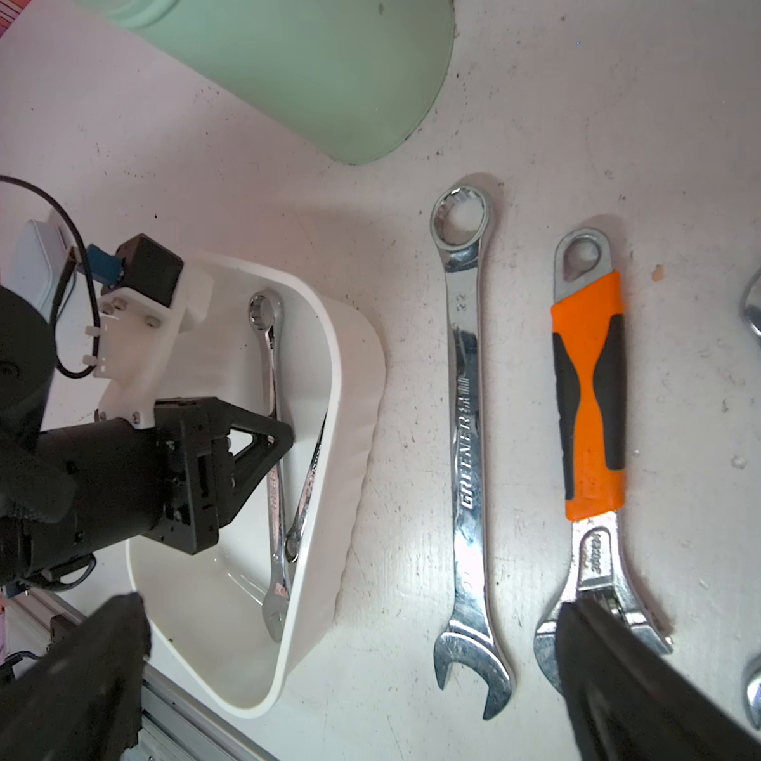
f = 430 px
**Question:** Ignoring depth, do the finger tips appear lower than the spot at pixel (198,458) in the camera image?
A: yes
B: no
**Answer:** A

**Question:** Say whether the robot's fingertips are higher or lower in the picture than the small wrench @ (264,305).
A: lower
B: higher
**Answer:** A

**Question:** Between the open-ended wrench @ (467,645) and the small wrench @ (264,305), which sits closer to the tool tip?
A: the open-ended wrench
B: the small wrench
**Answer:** A

